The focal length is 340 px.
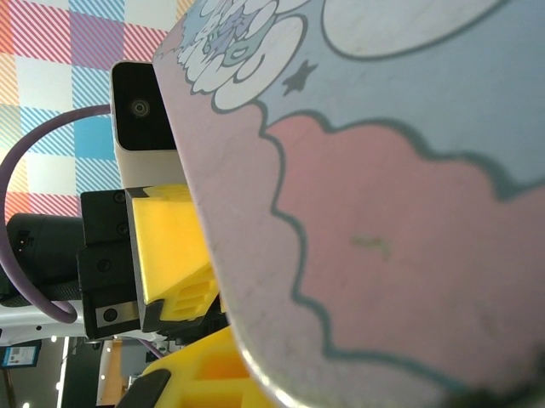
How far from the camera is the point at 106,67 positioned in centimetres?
62.0

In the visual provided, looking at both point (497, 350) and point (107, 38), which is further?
point (107, 38)

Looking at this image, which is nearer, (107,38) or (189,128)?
(189,128)

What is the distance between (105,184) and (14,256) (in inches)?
21.44

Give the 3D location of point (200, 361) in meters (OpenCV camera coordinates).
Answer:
(-0.014, 0.032, 0.069)

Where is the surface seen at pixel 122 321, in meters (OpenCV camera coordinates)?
(-0.069, 0.055, 0.156)

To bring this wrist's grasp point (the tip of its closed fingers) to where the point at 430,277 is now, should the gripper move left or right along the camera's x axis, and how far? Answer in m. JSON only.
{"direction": "right", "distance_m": 0.016}

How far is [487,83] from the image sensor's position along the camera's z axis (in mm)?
39

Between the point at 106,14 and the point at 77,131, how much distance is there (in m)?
0.219

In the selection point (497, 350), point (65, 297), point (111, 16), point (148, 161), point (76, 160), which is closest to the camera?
point (497, 350)

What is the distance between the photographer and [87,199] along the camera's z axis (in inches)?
5.94

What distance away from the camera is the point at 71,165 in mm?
666

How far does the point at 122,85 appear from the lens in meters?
0.157

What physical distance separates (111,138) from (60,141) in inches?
3.63

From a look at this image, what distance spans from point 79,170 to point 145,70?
1.992 feet

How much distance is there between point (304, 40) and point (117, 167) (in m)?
0.708

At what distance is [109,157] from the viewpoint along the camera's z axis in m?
0.680

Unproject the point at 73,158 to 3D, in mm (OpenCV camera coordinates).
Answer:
(-388, -93, 662)

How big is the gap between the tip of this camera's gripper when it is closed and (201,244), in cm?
3.2

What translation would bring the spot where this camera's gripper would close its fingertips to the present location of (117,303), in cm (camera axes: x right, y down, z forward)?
(-7.3, 1.1, 6.4)

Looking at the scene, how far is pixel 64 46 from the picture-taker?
58.9 centimetres

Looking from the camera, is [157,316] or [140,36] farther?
[140,36]

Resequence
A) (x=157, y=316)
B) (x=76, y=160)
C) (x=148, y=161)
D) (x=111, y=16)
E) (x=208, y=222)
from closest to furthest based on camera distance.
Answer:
(x=208, y=222) < (x=157, y=316) < (x=148, y=161) < (x=111, y=16) < (x=76, y=160)

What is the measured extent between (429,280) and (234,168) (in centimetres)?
3.7

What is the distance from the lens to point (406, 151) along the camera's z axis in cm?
4.2

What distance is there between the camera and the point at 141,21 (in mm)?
604

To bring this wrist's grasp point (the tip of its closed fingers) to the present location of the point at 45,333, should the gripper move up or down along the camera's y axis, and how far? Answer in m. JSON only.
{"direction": "down", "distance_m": 0.113}
